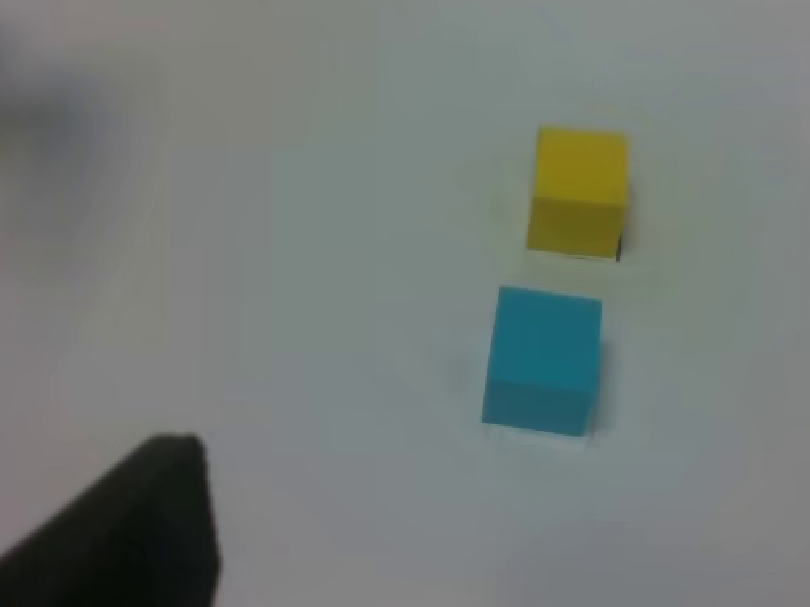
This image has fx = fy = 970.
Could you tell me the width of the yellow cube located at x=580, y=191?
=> 0.041 metres
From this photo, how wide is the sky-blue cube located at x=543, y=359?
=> 0.040 metres
